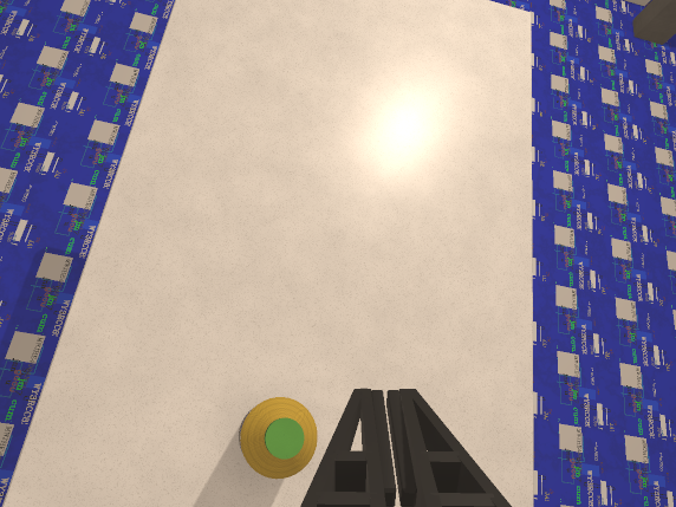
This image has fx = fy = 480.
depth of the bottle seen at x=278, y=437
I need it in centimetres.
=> The camera is separated from the bottle seen at x=278, y=437 by 36.2 centimetres.
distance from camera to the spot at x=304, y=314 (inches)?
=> The spot at x=304, y=314 lies at roughly 21.5 inches from the camera.
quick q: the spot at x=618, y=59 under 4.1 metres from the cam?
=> Yes
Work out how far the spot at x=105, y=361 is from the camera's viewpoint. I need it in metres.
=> The range from the camera to the spot at x=105, y=361 is 0.485 metres.
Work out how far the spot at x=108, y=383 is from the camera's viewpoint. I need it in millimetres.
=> Relative to the camera, the spot at x=108, y=383 sits at a depth of 478 millimetres.
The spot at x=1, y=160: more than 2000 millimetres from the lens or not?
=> No
